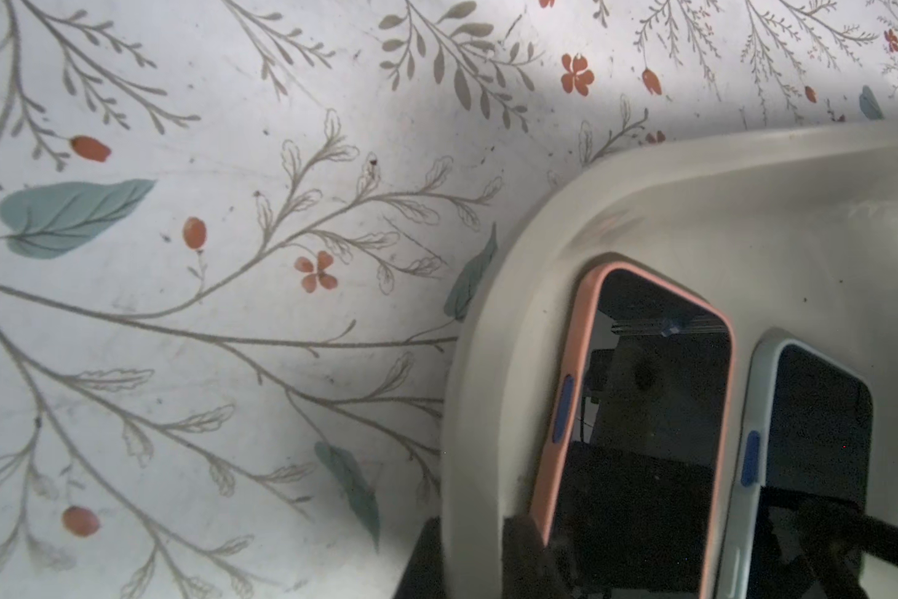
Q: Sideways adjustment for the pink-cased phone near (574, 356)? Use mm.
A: Right by 34 millimeters.
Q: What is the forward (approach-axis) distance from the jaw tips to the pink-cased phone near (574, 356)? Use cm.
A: 5.4 centimeters.
